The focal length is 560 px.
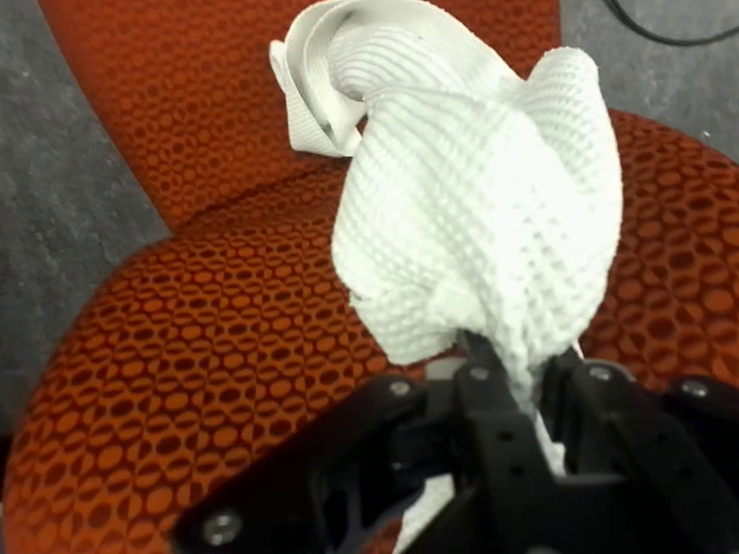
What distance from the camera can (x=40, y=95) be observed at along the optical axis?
3.528ft

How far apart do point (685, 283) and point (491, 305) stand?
14.1 centimetres

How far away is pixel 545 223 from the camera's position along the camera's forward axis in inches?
5.52

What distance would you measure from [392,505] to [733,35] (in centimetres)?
129.3

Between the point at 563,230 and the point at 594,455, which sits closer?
the point at 594,455

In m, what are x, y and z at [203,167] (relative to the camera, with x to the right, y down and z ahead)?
(-0.178, -0.118, 0.620)

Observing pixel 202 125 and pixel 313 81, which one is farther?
pixel 202 125

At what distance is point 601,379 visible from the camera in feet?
0.398

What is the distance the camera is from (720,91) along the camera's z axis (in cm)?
110.7

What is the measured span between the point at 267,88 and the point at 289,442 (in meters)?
0.566

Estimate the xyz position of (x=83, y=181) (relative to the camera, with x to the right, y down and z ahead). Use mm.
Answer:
(-558, -188, 1139)

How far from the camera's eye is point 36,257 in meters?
1.197

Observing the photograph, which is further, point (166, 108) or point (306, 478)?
point (166, 108)

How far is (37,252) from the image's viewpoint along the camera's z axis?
1.194 metres

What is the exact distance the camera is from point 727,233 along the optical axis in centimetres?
24.5

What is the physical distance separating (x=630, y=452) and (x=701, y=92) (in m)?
1.260

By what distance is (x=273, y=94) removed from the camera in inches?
24.19

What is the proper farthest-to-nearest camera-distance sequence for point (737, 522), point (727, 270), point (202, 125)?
point (202, 125) > point (727, 270) > point (737, 522)

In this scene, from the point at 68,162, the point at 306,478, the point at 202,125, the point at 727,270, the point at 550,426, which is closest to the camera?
the point at 306,478

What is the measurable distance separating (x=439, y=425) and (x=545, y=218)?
0.193 feet

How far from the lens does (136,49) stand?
57.0cm

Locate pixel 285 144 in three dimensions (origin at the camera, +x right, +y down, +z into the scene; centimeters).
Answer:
(-9.2, -14.6, 62.8)

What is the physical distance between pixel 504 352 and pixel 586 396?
28mm
